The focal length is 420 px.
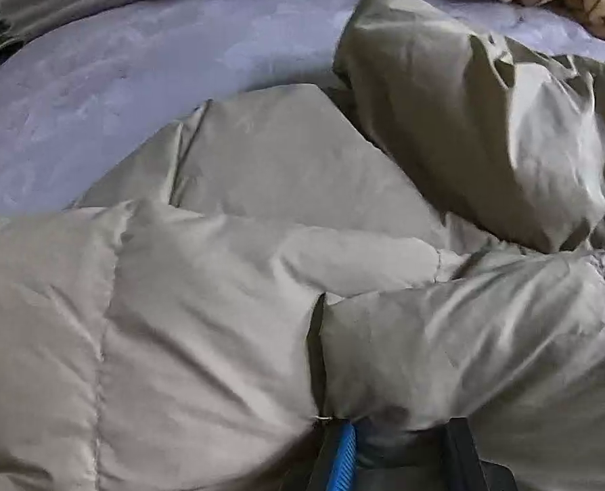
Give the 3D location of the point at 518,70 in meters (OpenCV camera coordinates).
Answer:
(0.070, -0.064, 0.123)

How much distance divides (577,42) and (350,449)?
39.9 cm

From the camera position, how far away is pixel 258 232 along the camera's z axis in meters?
0.117

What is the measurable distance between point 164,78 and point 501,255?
0.234 m

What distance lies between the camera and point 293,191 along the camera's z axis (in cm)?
12.9

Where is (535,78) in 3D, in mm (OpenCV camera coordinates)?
(79, -65, 126)

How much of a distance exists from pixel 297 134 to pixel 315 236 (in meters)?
0.045

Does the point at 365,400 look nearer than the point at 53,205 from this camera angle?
Yes

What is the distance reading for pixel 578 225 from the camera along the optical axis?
4.86 inches

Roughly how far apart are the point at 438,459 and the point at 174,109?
0.218 metres

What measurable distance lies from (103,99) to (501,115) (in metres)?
0.241

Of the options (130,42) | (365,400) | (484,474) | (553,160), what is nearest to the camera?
(484,474)

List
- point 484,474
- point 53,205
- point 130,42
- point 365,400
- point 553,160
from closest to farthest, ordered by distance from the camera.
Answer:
point 484,474
point 365,400
point 553,160
point 53,205
point 130,42

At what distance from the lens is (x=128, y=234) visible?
0.119m

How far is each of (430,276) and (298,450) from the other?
0.058 meters

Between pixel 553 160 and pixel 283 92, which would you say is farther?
pixel 283 92

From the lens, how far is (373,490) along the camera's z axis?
88 mm

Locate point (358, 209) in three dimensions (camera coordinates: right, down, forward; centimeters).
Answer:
(1.7, -1.1, 12.6)

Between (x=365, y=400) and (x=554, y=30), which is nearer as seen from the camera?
(x=365, y=400)

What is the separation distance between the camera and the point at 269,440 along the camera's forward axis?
0.294 ft

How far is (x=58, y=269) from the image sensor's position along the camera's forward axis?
0.375 ft

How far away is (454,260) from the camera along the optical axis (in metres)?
0.118

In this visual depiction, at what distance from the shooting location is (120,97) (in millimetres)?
245
